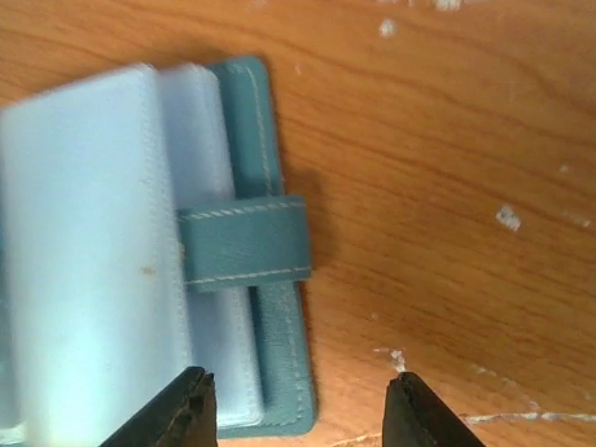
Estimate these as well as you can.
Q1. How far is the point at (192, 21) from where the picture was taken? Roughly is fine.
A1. Roughly 15 cm

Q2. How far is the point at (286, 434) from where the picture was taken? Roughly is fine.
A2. Roughly 14 cm

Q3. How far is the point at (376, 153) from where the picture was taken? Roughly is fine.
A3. Roughly 14 cm

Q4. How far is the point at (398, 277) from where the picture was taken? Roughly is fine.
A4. Roughly 13 cm

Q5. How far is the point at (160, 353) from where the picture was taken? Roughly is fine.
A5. Roughly 12 cm

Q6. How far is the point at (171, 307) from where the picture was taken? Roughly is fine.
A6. Roughly 12 cm

